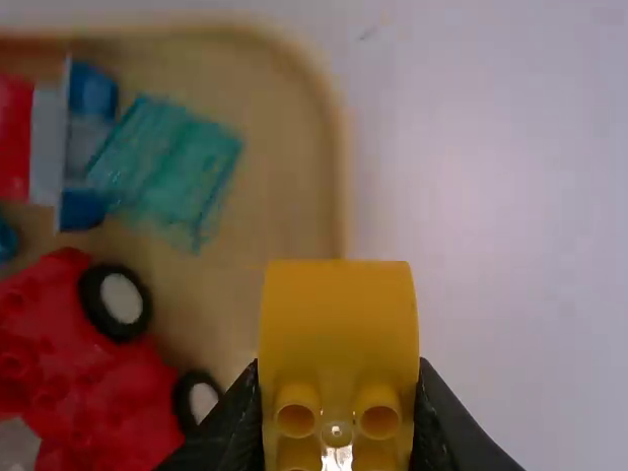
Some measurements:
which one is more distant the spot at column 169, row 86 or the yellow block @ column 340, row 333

The spot at column 169, row 86

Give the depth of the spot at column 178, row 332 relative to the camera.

153 millimetres

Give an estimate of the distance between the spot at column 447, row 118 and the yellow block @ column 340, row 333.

85 millimetres

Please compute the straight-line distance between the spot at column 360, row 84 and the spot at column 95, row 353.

121 millimetres

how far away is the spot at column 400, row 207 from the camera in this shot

138 millimetres

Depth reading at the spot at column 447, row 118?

129 millimetres

